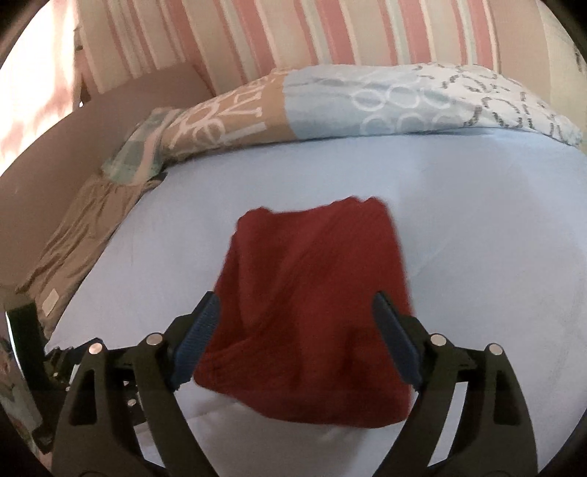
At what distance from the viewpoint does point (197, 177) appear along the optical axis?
64.9cm

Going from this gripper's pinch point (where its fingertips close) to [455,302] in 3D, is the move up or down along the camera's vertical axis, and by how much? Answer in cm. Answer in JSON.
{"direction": "down", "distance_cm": 4.4}

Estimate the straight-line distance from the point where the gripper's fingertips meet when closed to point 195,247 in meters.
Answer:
0.33

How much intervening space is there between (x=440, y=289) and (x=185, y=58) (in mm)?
2026

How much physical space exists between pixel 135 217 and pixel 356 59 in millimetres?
1492

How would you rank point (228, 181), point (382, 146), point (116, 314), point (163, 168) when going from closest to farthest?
point (116, 314), point (382, 146), point (228, 181), point (163, 168)

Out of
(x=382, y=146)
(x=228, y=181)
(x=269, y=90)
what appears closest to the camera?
(x=382, y=146)

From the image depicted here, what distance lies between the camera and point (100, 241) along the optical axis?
1.722 ft

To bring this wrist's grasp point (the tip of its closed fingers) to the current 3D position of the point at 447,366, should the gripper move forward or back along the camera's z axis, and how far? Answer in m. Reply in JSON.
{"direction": "back", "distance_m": 0.076}

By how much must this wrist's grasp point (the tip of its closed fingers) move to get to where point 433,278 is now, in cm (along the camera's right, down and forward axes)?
(17.2, 1.9, 10.8)

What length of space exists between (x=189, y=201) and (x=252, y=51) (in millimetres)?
1333

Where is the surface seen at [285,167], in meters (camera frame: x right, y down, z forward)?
(-0.018, -0.160, 0.531)

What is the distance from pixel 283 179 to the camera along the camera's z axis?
49.4 centimetres

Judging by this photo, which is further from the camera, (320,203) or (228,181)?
(228,181)

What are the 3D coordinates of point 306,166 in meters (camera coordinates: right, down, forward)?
(0.031, -0.158, 0.513)

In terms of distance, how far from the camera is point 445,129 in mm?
473

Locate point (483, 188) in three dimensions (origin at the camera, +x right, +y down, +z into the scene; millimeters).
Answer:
(361, -87, 311)

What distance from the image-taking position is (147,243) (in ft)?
1.52

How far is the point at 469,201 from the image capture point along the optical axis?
0.30m

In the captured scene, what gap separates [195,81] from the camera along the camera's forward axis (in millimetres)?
1291

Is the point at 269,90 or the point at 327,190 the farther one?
the point at 269,90

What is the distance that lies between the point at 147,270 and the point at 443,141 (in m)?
0.76

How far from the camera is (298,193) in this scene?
1.434ft

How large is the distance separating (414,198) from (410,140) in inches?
9.95

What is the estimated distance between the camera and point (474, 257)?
9.22 inches

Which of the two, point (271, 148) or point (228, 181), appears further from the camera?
point (271, 148)
